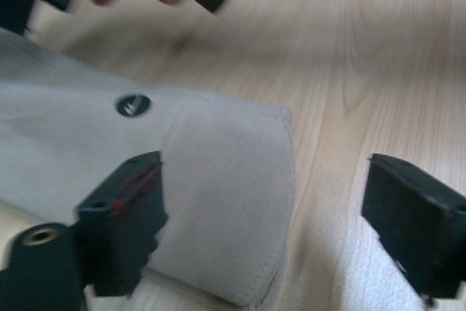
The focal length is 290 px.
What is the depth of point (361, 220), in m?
0.128
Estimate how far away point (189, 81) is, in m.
0.180
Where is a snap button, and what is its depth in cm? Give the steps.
Location: (134, 104)
Edge pixels: (116, 106), (150, 106)
Apparent size = 150 - 116 = 34 px
Actual size ~ 1.2 cm
Distance = focal length * actual size / apparent size = 290 * 1.2 / 34 = 10.2 cm
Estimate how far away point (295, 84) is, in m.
0.172
